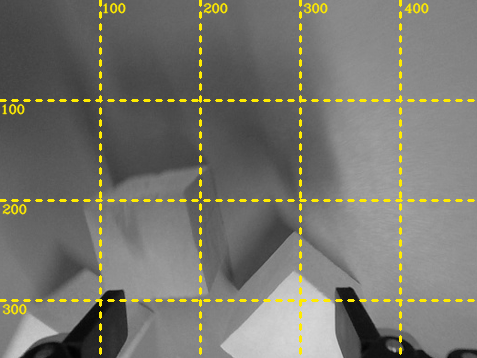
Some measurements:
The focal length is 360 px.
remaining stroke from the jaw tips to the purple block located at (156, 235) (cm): 2.4
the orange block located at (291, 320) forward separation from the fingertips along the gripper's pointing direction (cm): 1.8
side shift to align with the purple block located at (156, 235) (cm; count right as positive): -4.0
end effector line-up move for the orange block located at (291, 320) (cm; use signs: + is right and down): [3.0, 2.5]
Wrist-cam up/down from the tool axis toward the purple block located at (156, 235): up
